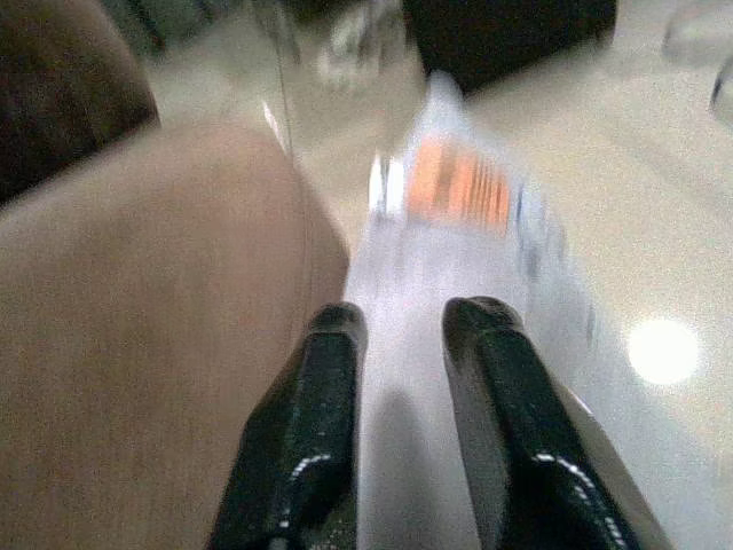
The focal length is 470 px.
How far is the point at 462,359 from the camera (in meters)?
0.08

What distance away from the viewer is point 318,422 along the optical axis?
0.06 m

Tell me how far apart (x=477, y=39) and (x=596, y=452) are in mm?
934

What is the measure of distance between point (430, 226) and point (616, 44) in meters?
0.81

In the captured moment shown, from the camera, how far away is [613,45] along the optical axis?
776 mm

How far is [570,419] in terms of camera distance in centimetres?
6.2

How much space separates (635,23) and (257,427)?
97.3cm

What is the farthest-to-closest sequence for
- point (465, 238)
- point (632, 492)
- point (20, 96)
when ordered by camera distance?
point (20, 96)
point (465, 238)
point (632, 492)

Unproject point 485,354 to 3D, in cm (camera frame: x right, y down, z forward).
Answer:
(1.8, 1.2, 7.2)

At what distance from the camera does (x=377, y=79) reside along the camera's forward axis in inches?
39.59

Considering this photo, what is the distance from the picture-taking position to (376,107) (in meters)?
0.93

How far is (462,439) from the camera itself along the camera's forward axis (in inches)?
3.30

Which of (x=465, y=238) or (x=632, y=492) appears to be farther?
(x=465, y=238)

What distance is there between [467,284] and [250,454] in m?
0.11

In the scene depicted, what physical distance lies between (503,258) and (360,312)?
0.278 feet

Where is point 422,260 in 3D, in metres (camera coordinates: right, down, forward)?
(0.018, -0.005, 0.158)

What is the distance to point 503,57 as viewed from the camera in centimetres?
87.9

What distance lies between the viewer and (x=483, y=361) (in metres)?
0.07

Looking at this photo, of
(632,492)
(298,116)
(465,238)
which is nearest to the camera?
(632,492)

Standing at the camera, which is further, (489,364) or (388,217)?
(388,217)

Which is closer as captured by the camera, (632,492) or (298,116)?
(632,492)

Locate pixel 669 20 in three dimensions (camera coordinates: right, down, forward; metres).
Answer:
(0.492, -0.418, 0.764)
